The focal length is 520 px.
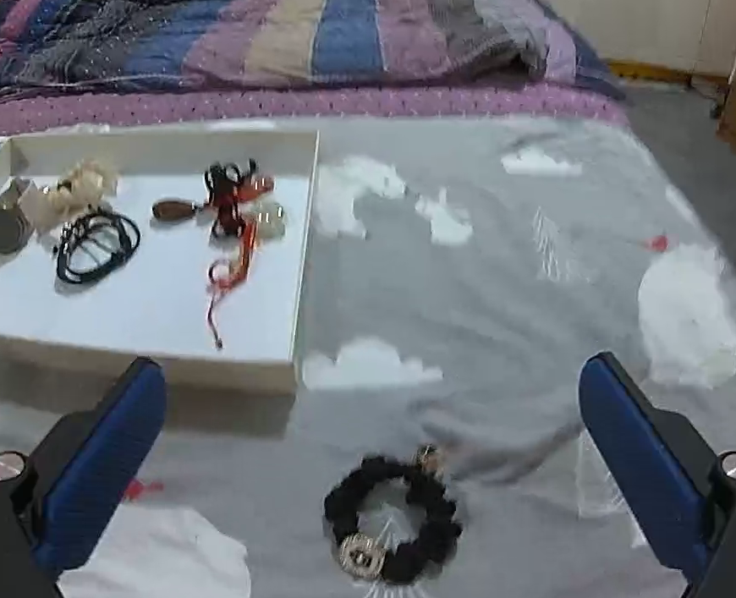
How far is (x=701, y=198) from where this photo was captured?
5.457 feet

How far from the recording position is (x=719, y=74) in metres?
2.295

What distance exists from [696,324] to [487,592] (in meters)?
0.240

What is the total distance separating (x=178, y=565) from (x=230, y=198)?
27.9 centimetres

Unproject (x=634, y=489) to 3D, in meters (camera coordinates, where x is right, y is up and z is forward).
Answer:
(0.049, -0.038, 0.085)

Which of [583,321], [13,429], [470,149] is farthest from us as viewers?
[470,149]

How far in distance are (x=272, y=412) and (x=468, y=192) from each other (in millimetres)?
246

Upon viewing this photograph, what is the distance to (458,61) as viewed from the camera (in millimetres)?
1077

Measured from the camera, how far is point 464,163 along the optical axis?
45.3cm

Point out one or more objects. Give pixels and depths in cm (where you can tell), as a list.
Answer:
- black scrunchie (394, 515): 25.4 cm
- striped quilt (284, 24): 125.8 cm
- red cord (245, 252)

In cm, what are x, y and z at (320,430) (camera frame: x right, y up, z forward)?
(-2.6, -7.5, 28.7)

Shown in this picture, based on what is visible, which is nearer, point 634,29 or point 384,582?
point 384,582

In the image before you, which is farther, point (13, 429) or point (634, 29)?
point (634, 29)

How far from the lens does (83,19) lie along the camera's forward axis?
139.5cm

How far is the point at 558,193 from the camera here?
428 millimetres

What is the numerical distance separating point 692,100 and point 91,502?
2.965 m

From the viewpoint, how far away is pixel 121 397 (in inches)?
3.77

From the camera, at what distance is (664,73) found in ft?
7.608
